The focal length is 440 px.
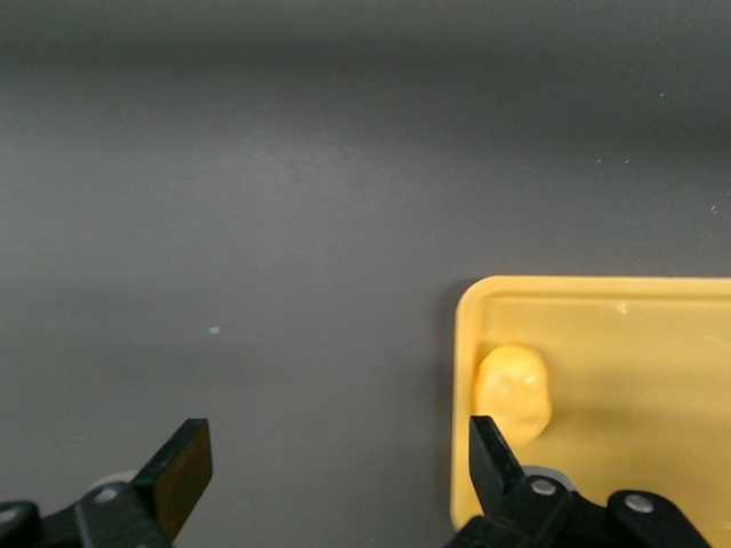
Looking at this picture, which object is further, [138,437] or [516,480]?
[138,437]

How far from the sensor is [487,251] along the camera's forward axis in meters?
0.41

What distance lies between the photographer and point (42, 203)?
1.556 feet

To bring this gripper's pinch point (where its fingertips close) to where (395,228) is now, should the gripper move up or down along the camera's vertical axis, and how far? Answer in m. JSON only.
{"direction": "up", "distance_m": 0.110}

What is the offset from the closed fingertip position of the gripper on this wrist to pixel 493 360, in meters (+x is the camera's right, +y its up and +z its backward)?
(0.120, -0.009, -0.223)

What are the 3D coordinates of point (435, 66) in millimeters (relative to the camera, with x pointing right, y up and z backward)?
(61, 193, -401)

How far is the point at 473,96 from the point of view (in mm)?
400

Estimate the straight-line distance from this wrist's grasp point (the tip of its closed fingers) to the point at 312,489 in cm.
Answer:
34.9

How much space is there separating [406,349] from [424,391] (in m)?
0.04

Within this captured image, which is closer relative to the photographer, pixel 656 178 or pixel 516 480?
pixel 516 480

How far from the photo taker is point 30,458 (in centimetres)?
51.6

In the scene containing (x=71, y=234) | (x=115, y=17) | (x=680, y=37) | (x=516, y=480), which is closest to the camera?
(x=516, y=480)

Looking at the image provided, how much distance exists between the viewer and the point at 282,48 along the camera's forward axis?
0.42m

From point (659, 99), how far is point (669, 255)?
0.14m

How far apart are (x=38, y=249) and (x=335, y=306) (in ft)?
1.11

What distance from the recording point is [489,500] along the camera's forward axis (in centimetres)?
12.5

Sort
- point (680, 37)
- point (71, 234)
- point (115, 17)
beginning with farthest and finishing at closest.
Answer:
point (71, 234)
point (115, 17)
point (680, 37)

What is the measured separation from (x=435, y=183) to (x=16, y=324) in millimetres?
490

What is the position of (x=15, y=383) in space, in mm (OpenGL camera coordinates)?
(-408, -120, -507)

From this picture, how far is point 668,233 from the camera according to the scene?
0.39 metres

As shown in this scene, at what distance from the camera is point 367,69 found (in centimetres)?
41.0

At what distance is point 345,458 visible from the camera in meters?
0.46

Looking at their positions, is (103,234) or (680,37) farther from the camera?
(103,234)

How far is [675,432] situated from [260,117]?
19.34 inches

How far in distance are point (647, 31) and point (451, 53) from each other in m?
0.16

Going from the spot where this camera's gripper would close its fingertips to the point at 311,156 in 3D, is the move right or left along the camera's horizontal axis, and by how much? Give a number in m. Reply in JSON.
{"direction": "left", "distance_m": 0.046}

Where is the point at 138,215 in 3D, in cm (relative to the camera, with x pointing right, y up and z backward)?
(-24.1, 6.7, -46.0)
